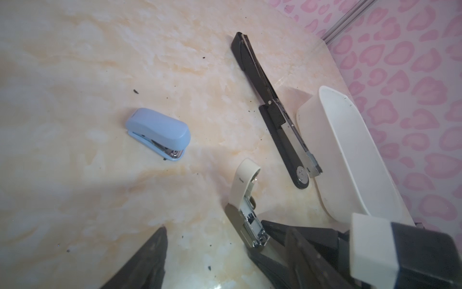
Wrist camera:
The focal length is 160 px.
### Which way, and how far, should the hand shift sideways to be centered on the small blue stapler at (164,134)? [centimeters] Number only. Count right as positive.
-5.5

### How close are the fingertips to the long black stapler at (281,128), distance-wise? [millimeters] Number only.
220

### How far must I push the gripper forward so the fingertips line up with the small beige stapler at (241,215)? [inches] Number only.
2.6

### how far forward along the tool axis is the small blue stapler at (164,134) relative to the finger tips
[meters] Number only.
0.078

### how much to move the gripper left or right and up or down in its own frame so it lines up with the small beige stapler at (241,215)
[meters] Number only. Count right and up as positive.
[+0.020, -0.060]

